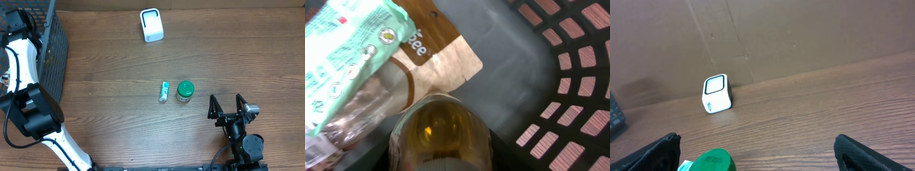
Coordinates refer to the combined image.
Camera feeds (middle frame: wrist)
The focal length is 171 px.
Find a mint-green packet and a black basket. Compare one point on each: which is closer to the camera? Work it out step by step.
Mint-green packet: at (331, 50), depth ≈ 13.2 cm
Black basket: at (568, 87), depth ≈ 16.2 cm
Comparison: 13.2 < 16.2
Closer to the camera: mint-green packet
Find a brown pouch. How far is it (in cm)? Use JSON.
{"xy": [437, 50], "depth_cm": 17.0}
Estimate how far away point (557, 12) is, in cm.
14.6
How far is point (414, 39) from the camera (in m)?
0.161
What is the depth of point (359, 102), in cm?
15.4
